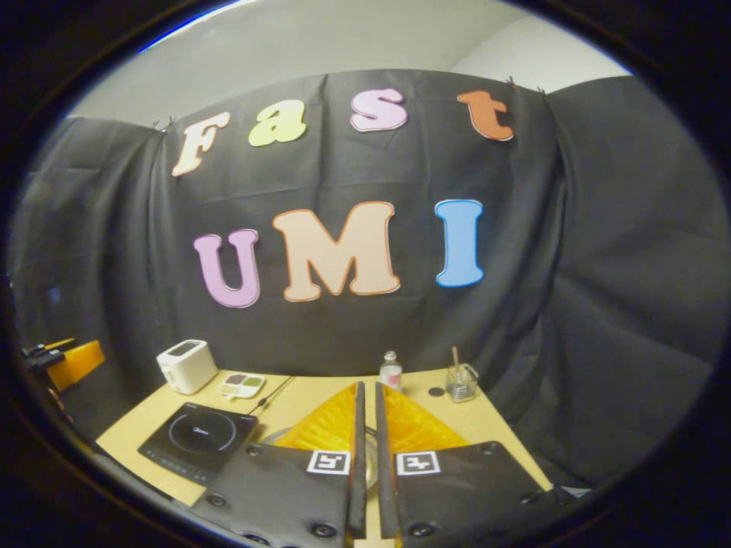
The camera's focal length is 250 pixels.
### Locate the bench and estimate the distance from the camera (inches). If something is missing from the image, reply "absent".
(493,426), 17.8 inches

